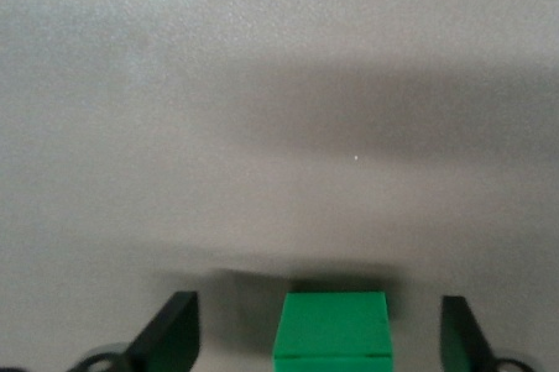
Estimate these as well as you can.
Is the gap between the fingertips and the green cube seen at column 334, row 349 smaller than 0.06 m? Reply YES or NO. YES
